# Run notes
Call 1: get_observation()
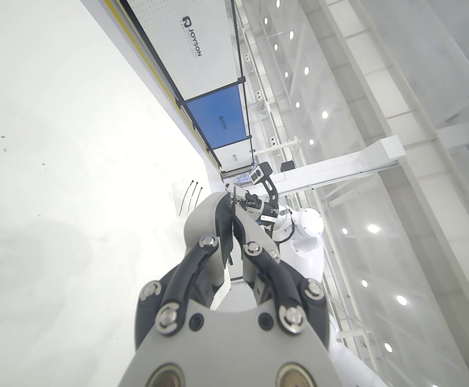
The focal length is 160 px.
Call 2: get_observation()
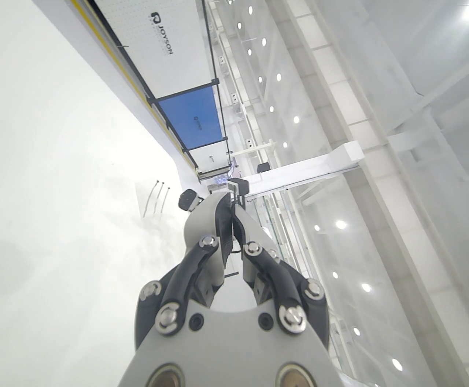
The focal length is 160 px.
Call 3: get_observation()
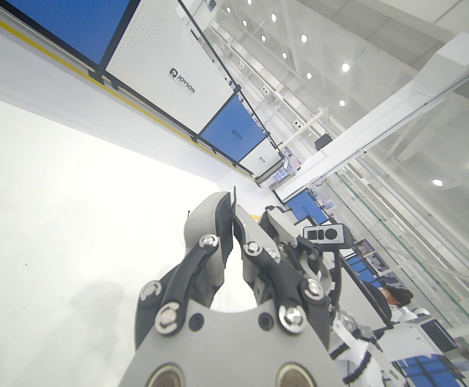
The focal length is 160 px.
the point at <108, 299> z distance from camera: 9.2 inches
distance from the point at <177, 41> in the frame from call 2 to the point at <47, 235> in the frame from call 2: 82.0 inches
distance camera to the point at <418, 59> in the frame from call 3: 99.6 inches
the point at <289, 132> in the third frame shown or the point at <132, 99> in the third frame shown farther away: the point at <289, 132> in the third frame shown
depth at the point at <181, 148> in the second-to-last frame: 104.2 inches
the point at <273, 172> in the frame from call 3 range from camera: 127.0 inches
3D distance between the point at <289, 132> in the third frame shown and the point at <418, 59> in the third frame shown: 96.5 inches
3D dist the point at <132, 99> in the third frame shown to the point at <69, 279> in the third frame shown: 79.8 inches
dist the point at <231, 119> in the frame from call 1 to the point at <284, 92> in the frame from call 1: 159.0 inches
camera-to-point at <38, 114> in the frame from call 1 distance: 6.2 inches
